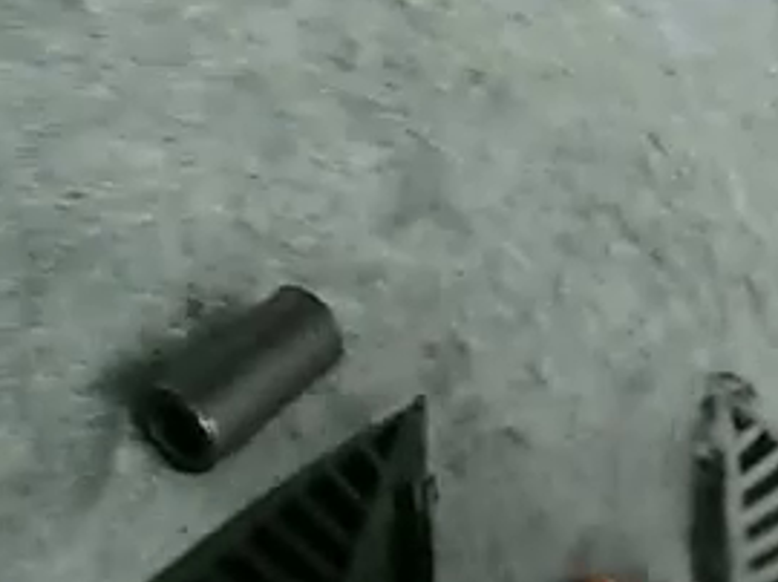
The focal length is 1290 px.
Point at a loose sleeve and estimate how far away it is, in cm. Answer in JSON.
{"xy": [237, 375], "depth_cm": 20.3}
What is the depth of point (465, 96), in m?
0.288
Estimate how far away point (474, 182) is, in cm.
27.3
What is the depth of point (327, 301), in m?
0.236
